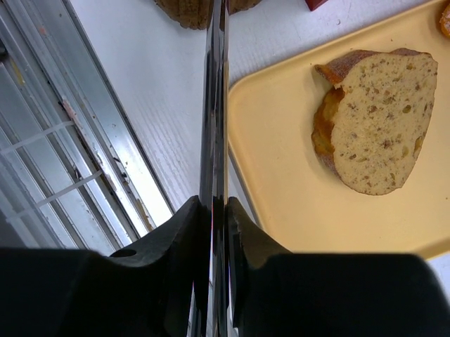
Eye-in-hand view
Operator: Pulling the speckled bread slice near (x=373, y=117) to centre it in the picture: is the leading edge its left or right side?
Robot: left
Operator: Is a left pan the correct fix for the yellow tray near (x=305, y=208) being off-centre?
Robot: no
